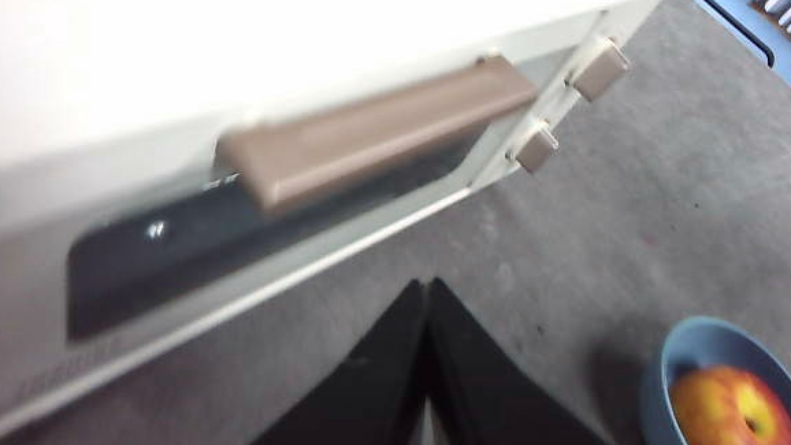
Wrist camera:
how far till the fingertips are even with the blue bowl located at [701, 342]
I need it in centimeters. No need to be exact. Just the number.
25
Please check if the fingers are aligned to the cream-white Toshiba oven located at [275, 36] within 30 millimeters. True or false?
False
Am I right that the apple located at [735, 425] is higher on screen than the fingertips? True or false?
False
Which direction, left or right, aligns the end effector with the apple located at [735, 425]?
right
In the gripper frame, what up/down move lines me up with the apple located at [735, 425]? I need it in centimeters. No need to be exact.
21 down
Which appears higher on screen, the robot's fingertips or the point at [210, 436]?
The robot's fingertips
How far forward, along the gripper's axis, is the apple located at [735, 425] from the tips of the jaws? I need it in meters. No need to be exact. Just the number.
0.18
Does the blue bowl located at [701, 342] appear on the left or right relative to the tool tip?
right
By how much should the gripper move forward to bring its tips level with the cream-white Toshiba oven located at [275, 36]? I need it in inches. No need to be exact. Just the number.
4
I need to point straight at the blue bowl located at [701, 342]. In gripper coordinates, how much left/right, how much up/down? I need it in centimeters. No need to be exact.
19 right / 20 down
